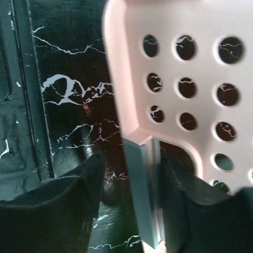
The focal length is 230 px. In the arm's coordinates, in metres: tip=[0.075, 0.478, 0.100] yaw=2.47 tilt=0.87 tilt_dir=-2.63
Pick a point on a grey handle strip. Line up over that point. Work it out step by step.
Grey handle strip: at (143, 195)
Going straight down, the gripper lands at: (130, 156)
Offset right in the picture ≈ -0.003 m
Offset up in the picture ≈ -0.017 m
Picture right, in the arm's axes = (cos(yaw), sin(yaw)) = (cos(2.47), sin(2.47)) = (-0.783, 0.622)
Picture up, in the arm's axes = (-sin(yaw), cos(yaw)) = (-0.622, -0.783)
Move = offset right · picture right + offset up · picture up = -0.003 · (-0.783, 0.622) + (-0.017) · (-0.622, -0.783) = (0.013, 0.011) m
New position = tip + move = (0.075, 0.478) + (0.013, 0.011) = (0.088, 0.489) m
Distance to move = √(0.013² + 0.011²) = 0.017 m
Lined up to begin with (within 0.02 m)? 0.017 < 0.02, so yes
